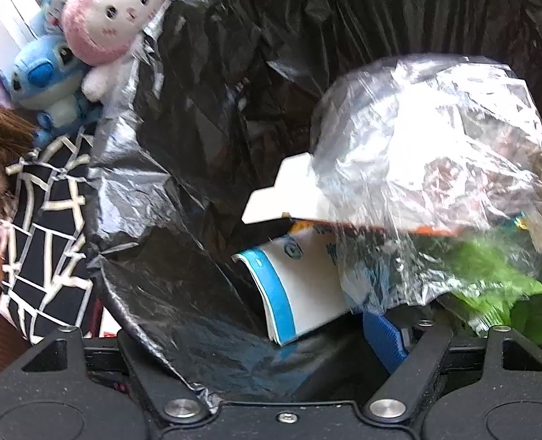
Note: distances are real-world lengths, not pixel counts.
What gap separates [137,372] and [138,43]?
16.1 centimetres

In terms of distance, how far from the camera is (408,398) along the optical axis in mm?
60

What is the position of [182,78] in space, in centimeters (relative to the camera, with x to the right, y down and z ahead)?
(-5.5, -8.7, 19.9)

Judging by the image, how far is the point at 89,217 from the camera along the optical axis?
10.4 cm

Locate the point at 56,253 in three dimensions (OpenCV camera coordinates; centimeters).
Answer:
(-28.6, 4.4, 40.3)

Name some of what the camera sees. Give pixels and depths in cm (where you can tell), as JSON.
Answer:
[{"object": "crumpled clear plastic bag", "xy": [430, 152]}, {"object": "white card", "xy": [285, 194], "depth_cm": 18.6}, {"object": "black bag", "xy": [219, 68], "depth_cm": 22.2}, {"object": "green bottle", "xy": [519, 302], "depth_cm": 11.0}]

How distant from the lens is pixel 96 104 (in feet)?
1.647

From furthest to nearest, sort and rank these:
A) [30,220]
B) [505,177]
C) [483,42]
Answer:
[30,220], [483,42], [505,177]

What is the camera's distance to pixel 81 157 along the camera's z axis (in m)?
0.470

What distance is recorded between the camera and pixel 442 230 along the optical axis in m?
0.097

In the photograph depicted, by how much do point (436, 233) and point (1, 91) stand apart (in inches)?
25.89

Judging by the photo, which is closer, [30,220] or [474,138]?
[474,138]

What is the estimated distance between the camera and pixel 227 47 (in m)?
0.219

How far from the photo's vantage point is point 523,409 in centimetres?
4.8

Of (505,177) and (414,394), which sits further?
(505,177)

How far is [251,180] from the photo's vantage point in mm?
265

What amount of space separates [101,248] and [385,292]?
92 millimetres

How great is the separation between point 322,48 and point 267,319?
7.51 inches
